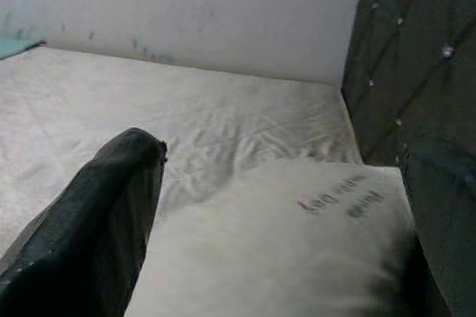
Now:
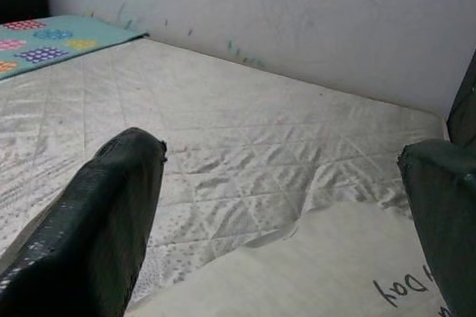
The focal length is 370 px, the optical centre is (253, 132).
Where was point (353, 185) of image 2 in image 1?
[272, 151]
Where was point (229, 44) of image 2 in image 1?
[134, 43]
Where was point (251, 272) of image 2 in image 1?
[203, 217]
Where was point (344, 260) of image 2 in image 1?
[275, 194]
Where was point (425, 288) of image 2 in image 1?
[336, 200]
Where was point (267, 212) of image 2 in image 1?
[202, 184]
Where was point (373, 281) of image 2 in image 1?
[299, 203]
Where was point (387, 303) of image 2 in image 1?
[311, 213]
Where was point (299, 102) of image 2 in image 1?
[212, 89]
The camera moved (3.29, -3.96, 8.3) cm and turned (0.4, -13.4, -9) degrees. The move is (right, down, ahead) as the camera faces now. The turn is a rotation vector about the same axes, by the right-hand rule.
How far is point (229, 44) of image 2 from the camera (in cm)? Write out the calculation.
In image 1: (134, 43)
Lens distortion: small
Corrected for the turn = (134, 43) rotated by (-0.4, 13.4, 9) degrees = (238, 39)
Shift in x = 238 - 229 = 9 px, too small to triangulate
Depth by eye ≈ 142.9 cm
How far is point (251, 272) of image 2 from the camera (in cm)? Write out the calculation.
In image 1: (203, 217)
Lens distortion: small
Corrected for the turn = (203, 217) rotated by (-0.4, 13.4, 9) degrees = (277, 217)
Shift in y = 217 - 272 = -55 px
Pixels from centre = 217 - 132 = 85 px
Depth = (focal length · move down - pixels from centre · move ahead) / shift = (370 · (-3.96) - 85 · 8.3) / (-55) = (-1465.2 - 705.5) / (-55) = -2170.7 / (-55) = 39.5 cm
